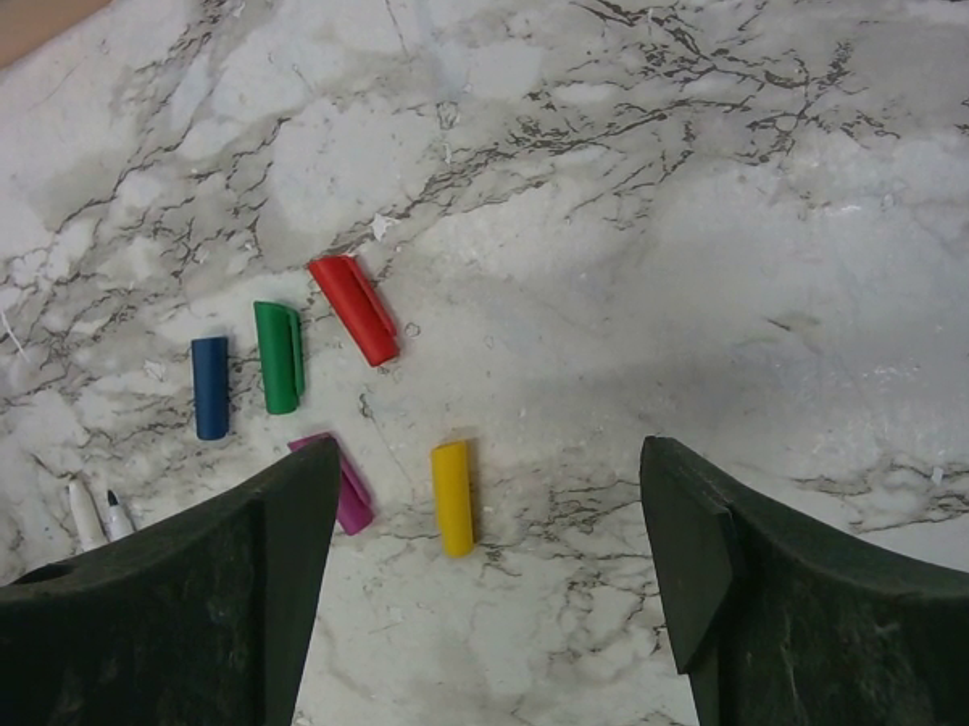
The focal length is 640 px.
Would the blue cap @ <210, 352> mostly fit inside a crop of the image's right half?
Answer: No
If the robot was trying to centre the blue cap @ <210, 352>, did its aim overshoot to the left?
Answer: No
